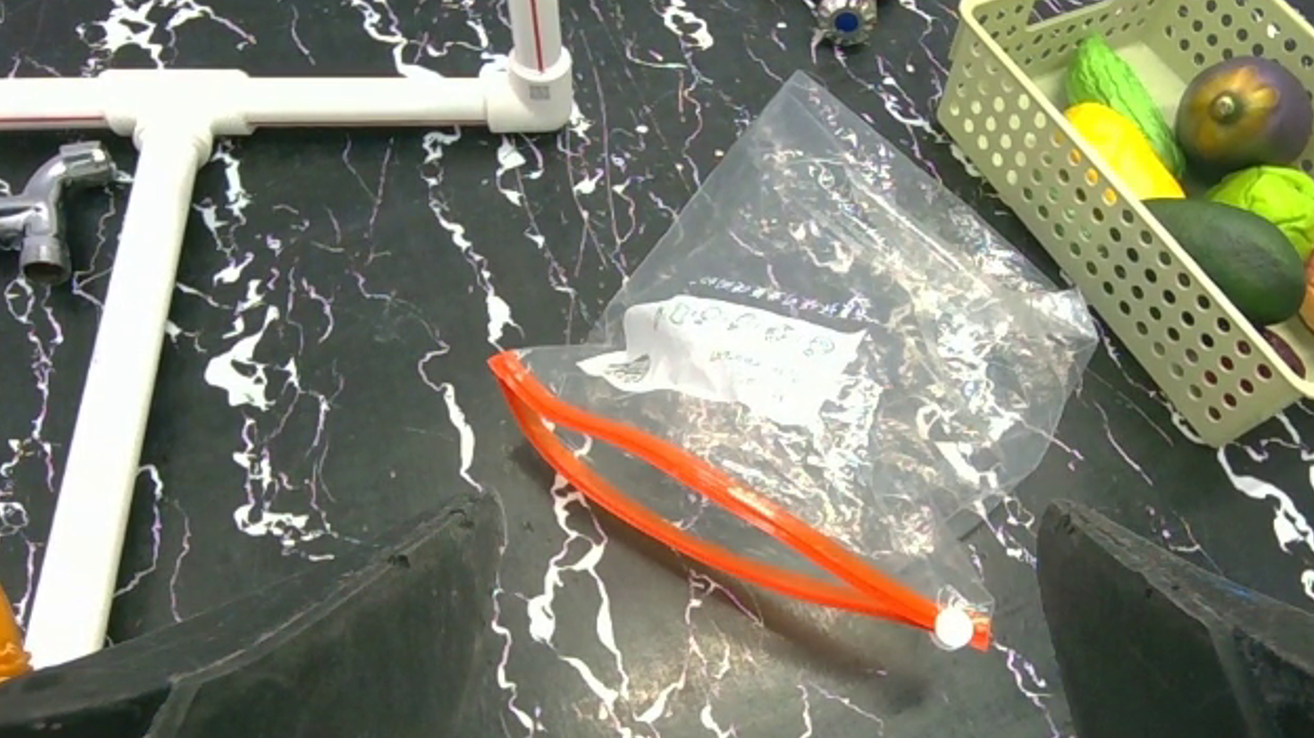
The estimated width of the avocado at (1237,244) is 4 centimetres.
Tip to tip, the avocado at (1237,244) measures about 7 centimetres.
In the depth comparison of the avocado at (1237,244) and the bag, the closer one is the bag.
